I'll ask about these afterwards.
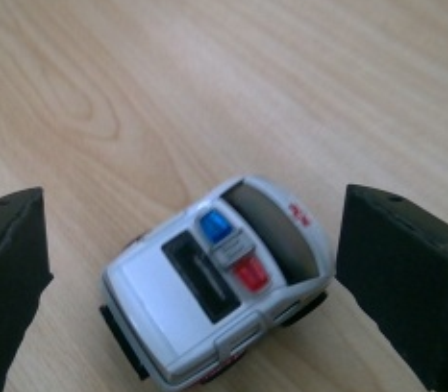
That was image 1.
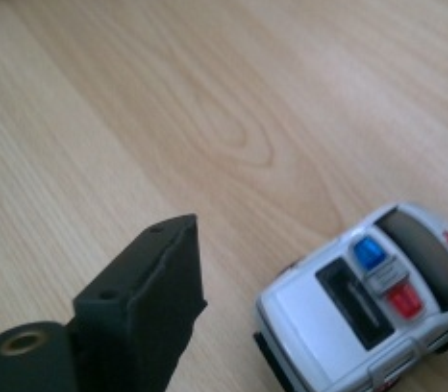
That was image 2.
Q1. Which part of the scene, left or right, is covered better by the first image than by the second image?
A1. right

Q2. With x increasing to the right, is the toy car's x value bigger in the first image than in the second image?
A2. no

